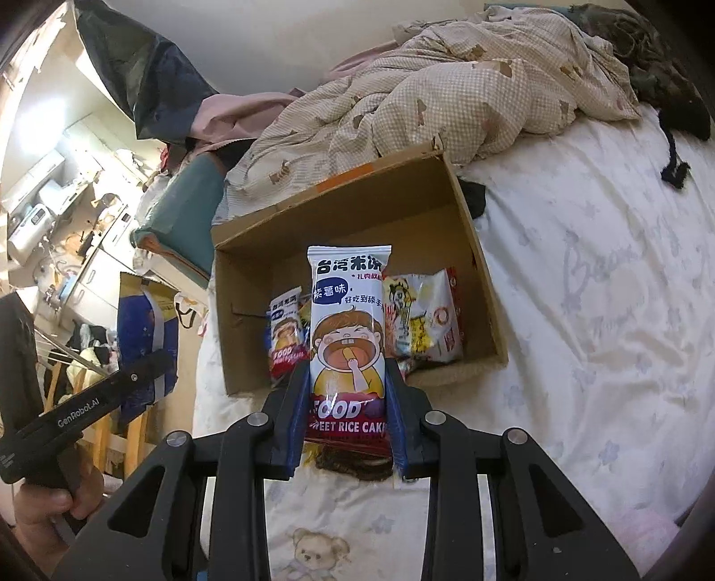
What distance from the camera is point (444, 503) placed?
45 mm

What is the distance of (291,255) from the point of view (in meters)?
0.378

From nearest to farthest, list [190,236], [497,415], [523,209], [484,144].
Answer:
[497,415], [523,209], [484,144], [190,236]

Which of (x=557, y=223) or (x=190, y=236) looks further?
(x=190, y=236)

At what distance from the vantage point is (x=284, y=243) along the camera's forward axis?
0.338 meters

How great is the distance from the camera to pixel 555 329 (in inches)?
8.51

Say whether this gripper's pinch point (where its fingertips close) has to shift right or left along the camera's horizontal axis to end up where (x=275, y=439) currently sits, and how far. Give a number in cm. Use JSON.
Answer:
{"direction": "left", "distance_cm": 2.2}

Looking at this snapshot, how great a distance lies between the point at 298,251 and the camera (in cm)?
37.1

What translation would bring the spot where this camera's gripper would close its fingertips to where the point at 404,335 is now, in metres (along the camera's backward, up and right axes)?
(-0.123, 0.001, 0.053)

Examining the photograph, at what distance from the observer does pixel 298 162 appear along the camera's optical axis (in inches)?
24.00

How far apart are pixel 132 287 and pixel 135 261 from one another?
3.041 feet

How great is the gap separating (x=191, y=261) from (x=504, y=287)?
658 mm

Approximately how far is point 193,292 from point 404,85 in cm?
105.8

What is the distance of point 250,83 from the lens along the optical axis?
3.864 ft

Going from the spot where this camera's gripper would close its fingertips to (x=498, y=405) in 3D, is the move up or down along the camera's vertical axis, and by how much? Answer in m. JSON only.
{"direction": "down", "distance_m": 0.065}

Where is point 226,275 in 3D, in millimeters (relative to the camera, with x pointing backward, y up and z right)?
(-319, 27, -148)

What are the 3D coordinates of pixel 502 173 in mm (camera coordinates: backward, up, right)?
(-348, 193, 243)

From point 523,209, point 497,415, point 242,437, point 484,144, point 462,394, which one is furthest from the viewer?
point 484,144

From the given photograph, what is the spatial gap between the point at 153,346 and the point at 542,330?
1.138 feet

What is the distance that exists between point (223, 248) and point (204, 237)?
1.436 feet

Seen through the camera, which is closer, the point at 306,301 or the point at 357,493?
the point at 357,493

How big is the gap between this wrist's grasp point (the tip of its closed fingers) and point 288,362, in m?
0.149

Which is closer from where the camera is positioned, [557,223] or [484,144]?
[557,223]

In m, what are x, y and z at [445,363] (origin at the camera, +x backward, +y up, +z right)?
(-0.247, -0.063, 0.095)

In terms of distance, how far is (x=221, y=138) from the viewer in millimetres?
796

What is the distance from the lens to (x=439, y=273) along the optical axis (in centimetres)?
22.9

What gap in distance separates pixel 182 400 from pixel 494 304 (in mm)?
1557
